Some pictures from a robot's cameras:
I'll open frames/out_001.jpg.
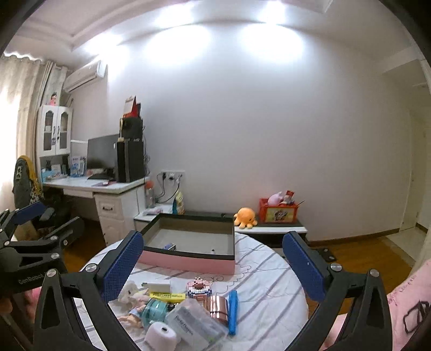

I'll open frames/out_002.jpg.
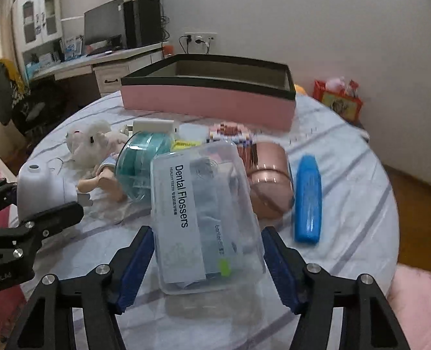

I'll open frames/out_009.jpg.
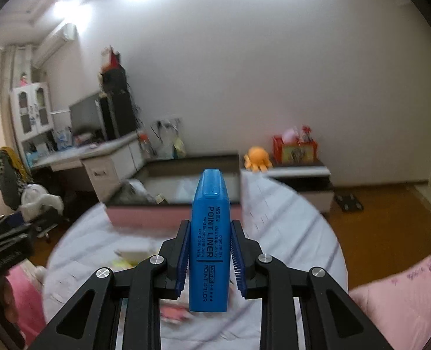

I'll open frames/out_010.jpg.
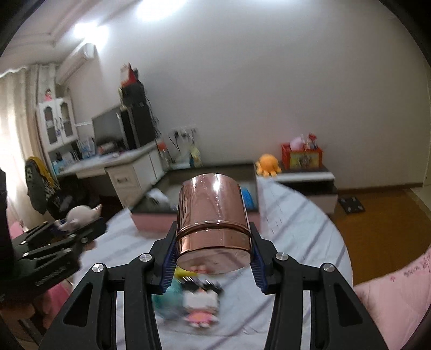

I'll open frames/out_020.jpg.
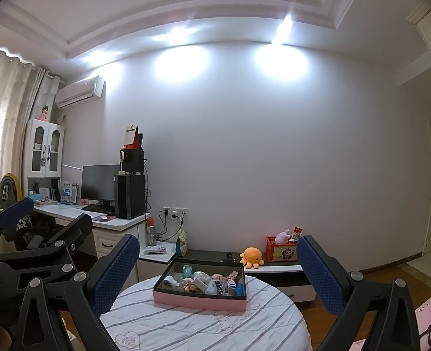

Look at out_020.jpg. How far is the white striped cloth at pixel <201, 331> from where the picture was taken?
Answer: 13.7 inches.
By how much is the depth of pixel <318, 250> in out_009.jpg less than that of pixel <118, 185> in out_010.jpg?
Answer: 38.7 inches.
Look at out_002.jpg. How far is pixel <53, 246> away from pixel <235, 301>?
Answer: 5.8 inches.
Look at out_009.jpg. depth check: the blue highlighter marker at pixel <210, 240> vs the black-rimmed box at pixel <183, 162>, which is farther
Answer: The black-rimmed box.
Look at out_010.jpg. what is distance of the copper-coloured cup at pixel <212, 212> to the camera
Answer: 3.5 inches.
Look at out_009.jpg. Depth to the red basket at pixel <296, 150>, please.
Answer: 47.0 inches.
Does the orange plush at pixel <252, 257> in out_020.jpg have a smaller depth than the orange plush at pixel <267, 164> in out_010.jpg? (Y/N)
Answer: N.
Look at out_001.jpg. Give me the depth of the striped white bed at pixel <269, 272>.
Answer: 13.9 inches.
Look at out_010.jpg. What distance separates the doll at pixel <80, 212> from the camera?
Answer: 5.3 inches.
